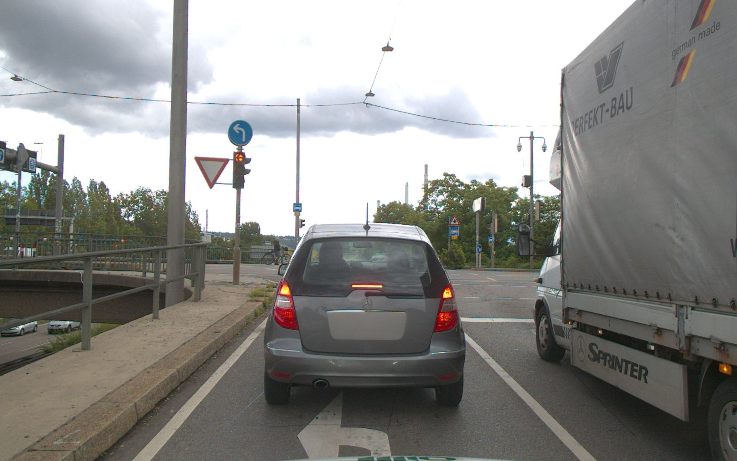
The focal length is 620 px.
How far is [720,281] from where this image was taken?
12.1 feet

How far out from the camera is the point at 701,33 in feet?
12.8

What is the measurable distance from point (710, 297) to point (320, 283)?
2.87 meters

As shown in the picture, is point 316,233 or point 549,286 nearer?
point 316,233

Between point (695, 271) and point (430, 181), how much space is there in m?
73.1

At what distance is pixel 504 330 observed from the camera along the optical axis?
991 cm

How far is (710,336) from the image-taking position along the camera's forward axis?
3.79 meters

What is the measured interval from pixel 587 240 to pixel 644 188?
4.08 ft

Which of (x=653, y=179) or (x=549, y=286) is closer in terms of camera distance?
(x=653, y=179)

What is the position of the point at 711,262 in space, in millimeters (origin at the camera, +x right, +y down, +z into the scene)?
(2048, 208, 3771)

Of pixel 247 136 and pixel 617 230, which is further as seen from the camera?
pixel 247 136

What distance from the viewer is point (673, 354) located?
439cm

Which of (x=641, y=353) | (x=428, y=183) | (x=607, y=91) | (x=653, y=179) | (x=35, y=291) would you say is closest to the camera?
(x=653, y=179)

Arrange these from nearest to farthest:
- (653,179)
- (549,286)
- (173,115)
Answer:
1. (653,179)
2. (549,286)
3. (173,115)

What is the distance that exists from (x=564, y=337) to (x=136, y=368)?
4624mm

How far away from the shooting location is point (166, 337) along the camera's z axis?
294 inches

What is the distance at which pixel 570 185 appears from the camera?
625 cm

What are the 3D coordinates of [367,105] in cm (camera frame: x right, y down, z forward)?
(-39, -691, 3714)

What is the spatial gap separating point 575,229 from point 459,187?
68.9 metres

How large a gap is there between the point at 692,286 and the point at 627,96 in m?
1.61

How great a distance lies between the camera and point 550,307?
7824mm

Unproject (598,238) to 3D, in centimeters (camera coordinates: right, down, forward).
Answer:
(197, 10, 546)

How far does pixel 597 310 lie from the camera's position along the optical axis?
18.5 feet
